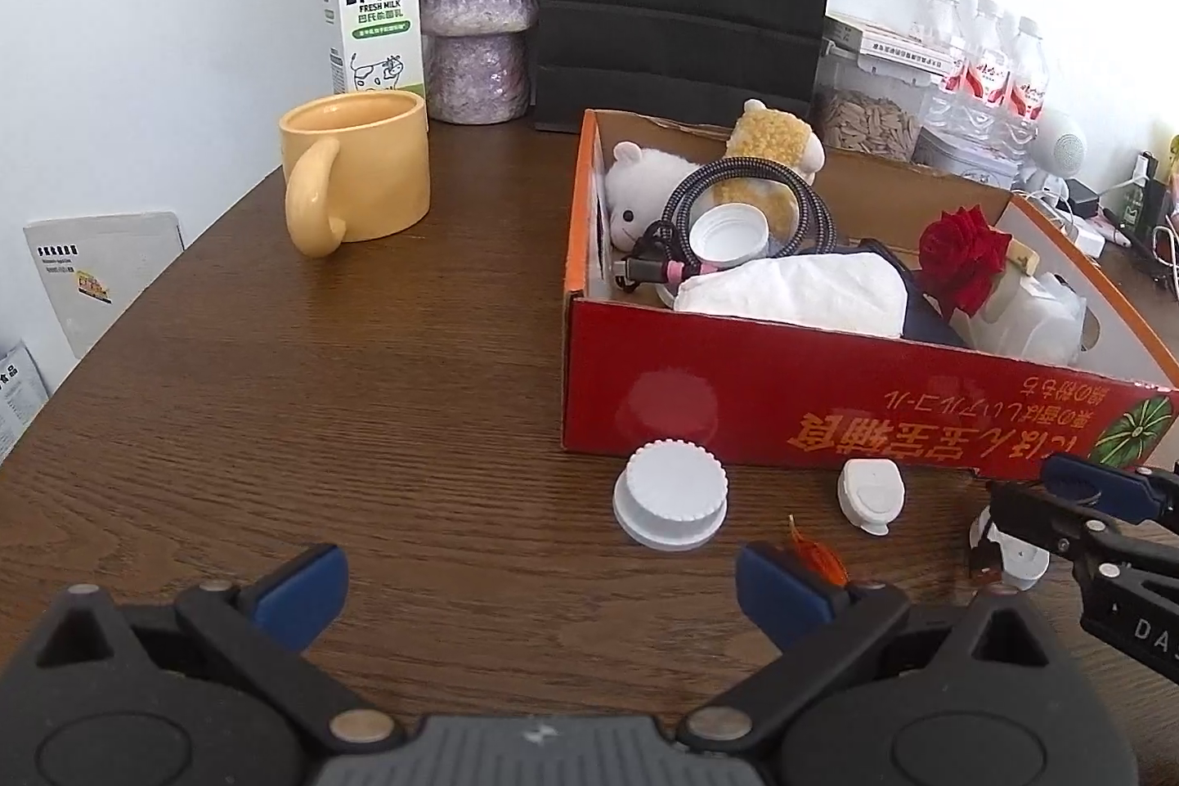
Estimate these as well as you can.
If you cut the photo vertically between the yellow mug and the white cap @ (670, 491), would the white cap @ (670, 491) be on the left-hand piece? No
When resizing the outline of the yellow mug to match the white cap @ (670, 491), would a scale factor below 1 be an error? No
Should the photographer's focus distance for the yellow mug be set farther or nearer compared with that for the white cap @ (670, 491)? Farther
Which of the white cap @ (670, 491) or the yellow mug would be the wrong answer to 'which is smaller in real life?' The yellow mug
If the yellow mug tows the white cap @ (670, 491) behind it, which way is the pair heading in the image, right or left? Left
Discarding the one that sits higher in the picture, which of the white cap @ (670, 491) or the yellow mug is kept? The white cap
